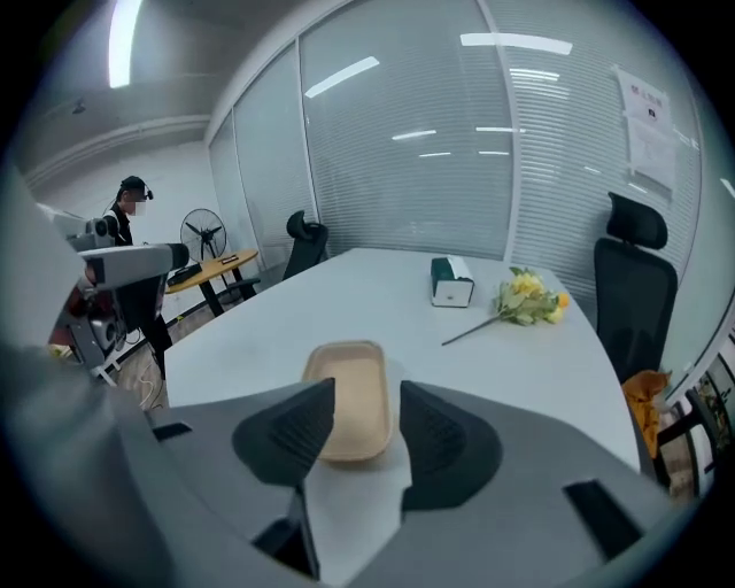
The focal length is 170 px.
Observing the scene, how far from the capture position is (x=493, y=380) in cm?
21.2

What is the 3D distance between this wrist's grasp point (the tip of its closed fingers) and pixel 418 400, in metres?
0.04

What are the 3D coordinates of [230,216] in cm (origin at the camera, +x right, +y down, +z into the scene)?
(-185.3, -103.9, 181.8)

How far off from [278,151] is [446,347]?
5.078 ft

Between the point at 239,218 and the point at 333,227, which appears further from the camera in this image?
the point at 239,218

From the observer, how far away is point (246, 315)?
45.1cm

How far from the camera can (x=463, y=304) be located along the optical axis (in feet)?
1.23

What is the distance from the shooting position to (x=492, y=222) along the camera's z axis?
0.60m

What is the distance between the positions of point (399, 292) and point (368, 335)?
0.19 meters

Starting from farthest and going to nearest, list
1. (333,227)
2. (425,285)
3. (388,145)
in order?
(333,227) → (388,145) → (425,285)

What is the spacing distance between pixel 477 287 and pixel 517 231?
0.39 meters

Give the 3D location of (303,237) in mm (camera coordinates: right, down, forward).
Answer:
(-356, -310, 876)

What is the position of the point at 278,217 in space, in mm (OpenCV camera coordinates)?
(-765, -646, 1284)

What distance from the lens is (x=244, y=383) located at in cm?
24.8

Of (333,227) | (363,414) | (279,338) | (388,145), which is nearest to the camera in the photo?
(363,414)

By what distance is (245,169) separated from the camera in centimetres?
124.5

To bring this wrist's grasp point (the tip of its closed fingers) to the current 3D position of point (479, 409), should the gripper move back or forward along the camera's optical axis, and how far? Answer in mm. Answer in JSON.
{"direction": "back", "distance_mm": 48}

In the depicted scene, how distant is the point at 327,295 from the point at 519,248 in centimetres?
78.6

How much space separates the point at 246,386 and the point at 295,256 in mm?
1007

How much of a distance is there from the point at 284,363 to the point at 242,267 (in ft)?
8.68

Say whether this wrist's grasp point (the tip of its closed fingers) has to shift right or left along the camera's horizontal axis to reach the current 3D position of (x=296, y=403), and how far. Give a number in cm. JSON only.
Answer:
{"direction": "left", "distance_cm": 2.4}

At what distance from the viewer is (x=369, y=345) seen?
24.9 cm

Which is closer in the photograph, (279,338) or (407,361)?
(407,361)

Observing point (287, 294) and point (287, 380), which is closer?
point (287, 380)

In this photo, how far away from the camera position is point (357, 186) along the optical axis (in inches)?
33.00

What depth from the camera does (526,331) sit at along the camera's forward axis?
280 millimetres

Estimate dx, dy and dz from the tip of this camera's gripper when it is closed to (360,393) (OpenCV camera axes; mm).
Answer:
(-6, 84, 114)
